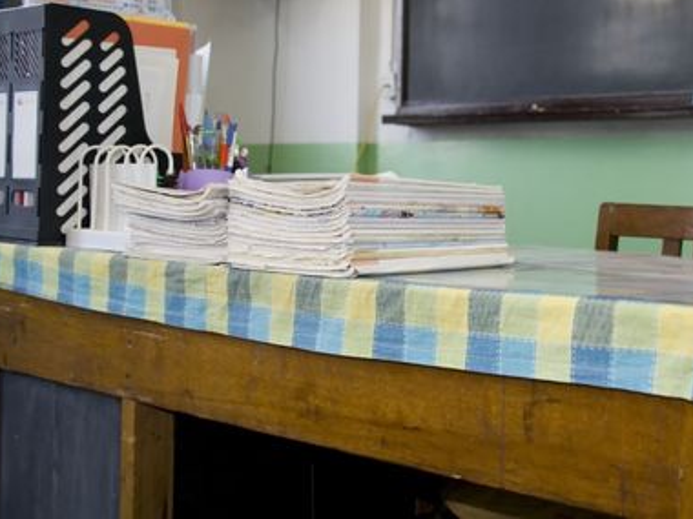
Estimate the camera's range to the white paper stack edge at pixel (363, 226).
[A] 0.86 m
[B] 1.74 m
[B]
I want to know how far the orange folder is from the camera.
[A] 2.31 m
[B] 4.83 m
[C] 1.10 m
[A]
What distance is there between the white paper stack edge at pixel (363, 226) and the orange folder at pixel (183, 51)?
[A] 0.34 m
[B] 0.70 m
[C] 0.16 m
[B]
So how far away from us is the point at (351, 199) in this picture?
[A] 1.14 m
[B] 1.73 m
[B]
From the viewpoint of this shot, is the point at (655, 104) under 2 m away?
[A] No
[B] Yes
[A]
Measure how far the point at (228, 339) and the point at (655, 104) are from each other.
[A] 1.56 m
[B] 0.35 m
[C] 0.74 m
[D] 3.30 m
[A]
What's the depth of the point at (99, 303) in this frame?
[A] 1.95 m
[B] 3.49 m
[A]
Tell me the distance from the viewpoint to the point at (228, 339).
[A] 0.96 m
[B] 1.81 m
[B]
